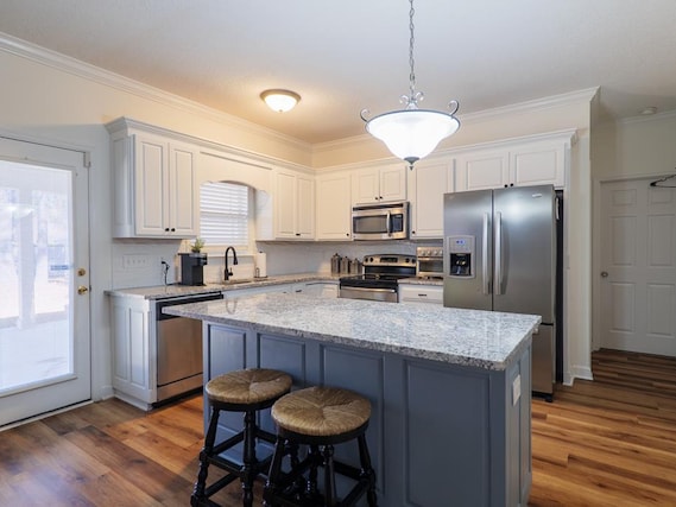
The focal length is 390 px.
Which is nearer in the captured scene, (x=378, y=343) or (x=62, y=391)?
(x=378, y=343)

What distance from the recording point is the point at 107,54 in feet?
9.85

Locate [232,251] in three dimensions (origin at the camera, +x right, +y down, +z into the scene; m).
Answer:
(-1.20, -0.03, 4.45)

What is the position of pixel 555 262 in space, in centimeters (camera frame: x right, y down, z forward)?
(187, 8, 334)

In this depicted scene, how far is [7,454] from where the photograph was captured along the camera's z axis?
2.43 m

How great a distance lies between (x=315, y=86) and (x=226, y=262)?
2043 mm

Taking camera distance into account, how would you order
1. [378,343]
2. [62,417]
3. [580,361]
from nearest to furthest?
[378,343], [62,417], [580,361]

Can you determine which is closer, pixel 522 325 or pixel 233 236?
pixel 522 325

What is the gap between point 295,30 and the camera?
2.67 metres

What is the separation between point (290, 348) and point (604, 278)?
4.42m

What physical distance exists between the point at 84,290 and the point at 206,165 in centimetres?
153

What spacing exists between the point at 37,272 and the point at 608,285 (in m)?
5.82

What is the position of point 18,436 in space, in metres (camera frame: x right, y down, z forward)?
(-2.16, 1.24, 2.66)

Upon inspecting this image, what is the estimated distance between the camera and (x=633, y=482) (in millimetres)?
2081

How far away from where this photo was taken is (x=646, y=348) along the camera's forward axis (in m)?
4.52

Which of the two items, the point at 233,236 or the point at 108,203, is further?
the point at 233,236

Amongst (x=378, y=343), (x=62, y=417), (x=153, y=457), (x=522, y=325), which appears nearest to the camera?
(x=378, y=343)

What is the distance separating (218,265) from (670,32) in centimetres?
429

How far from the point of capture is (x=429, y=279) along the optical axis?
424cm

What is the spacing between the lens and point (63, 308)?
10.1ft

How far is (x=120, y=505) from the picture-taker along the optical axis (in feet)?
6.39

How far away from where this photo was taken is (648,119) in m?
4.33

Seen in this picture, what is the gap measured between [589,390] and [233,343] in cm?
315
